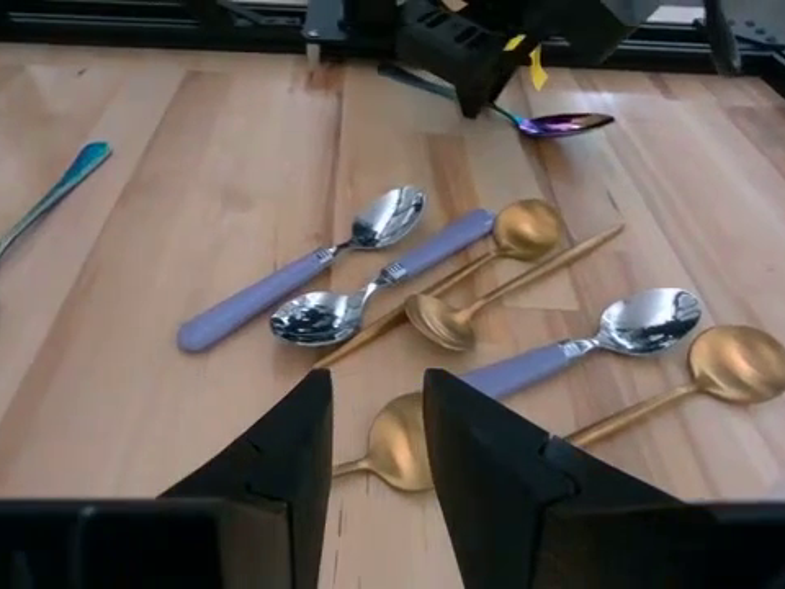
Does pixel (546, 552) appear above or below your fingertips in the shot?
Pixel (546, 552) appears below the fingertips in the shot.
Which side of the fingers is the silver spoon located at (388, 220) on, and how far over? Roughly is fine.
I'd say 0.02 meters right.
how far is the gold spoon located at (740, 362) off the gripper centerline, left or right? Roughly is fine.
I'd say 0.17 meters right.
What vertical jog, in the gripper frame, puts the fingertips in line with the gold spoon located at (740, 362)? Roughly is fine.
Go 0.06 meters down.
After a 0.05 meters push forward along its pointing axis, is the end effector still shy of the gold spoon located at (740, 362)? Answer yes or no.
Yes
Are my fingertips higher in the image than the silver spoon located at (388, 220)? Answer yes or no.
No.
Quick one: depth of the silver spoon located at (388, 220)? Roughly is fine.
Depth: 0.31 meters.
